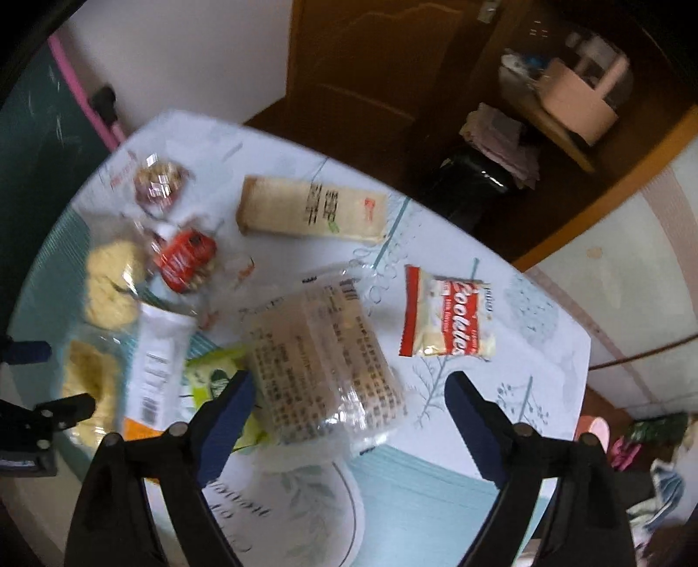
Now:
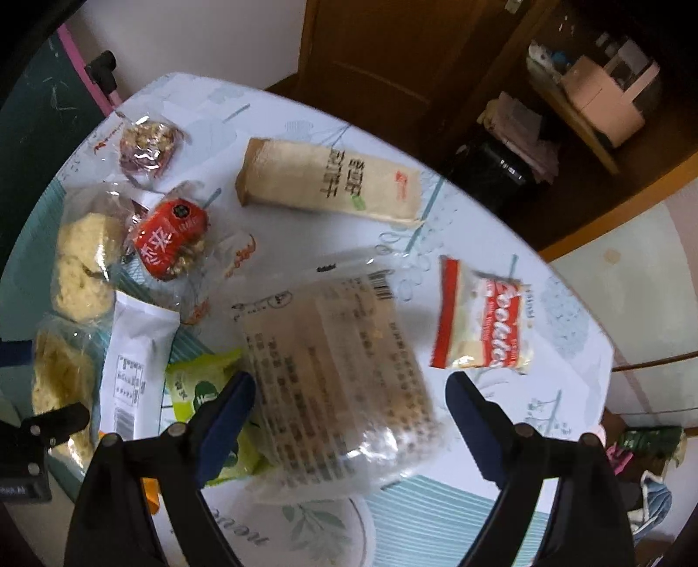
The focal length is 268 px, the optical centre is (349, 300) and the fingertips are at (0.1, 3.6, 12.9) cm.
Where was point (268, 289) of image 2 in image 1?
[265, 297]
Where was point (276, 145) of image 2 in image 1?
[266, 182]
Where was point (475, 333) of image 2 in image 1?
[436, 325]
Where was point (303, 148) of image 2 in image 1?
[289, 184]
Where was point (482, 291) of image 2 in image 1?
[440, 290]
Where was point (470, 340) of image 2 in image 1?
[431, 331]
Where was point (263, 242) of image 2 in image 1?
[260, 262]
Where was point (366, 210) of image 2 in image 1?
[340, 232]
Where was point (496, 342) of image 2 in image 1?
[456, 333]
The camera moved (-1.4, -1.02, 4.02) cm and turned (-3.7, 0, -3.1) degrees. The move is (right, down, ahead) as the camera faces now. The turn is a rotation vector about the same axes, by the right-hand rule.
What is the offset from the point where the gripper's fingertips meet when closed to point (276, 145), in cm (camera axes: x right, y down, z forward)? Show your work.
In image 1: (266, 182)
Lens distortion: too large to triangulate
Depth ≈ 15.8 cm
Right of the camera ≈ -5.1 cm
Down from the camera ≈ -10.8 cm
Offset = (right, down, depth) - fingertips = (-5.1, -10.8, 15.8) - (0.1, 3.6, 12.9) = (-5.2, -14.4, 2.9) cm
Would closing now pinch that exact spot? no
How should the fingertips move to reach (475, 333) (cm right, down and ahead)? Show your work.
In image 1: (436, 325)
Lens distortion: too large to triangulate
Depth ≈ 15.1 cm
Right of the camera ≈ 7.8 cm
Down from the camera ≈ 2.0 cm
Offset = (right, down, depth) - fingertips = (7.8, 2.0, 15.1) - (0.1, 3.6, 12.9) = (7.7, -1.6, 2.2) cm
Would closing now pinch that exact spot? no
